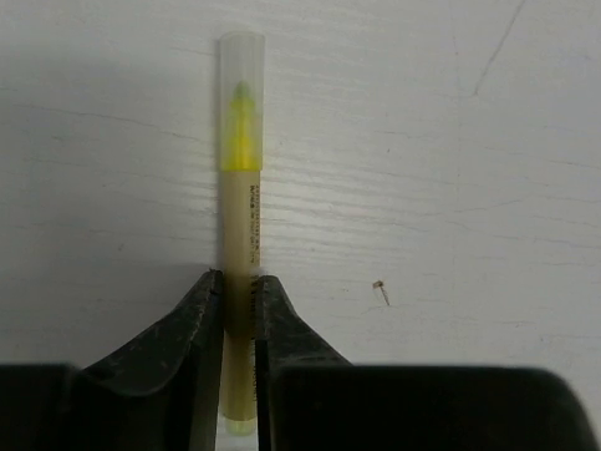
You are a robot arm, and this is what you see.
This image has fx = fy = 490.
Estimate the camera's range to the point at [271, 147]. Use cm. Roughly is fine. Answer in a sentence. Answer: Along the camera's viewing axis, the point at [271, 147] is 15 centimeters out.
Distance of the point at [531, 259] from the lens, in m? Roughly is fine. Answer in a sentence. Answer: In this image, the depth of the point at [531, 259] is roughly 0.18 meters.
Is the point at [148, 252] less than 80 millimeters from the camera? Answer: No.
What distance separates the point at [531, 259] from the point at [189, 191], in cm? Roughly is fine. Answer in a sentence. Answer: The distance from the point at [531, 259] to the point at [189, 191] is 12 centimeters.
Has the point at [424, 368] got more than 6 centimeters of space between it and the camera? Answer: No.
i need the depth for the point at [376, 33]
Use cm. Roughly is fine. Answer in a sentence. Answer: From the lens, the point at [376, 33] is about 16 centimeters away.
